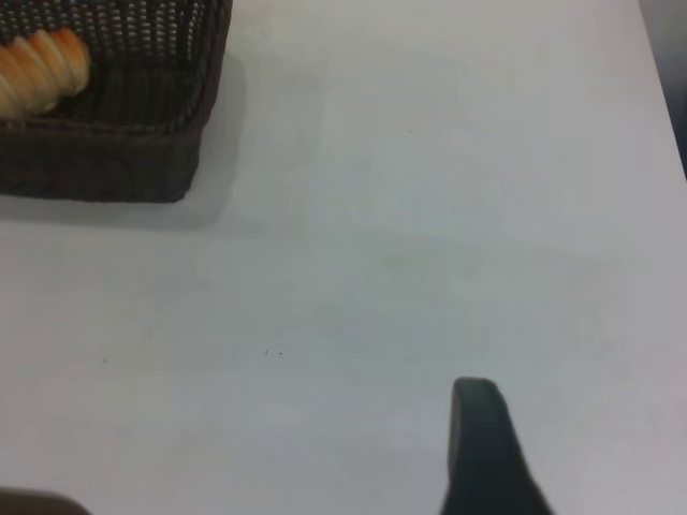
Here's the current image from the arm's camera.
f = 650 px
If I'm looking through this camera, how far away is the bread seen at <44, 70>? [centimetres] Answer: 47.7 cm
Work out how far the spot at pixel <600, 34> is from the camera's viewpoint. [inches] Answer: 25.5 in
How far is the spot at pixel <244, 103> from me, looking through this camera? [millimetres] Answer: 568 mm
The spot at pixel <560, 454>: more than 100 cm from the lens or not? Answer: no
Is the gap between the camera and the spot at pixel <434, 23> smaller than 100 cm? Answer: yes
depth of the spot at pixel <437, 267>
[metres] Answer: 0.499 m
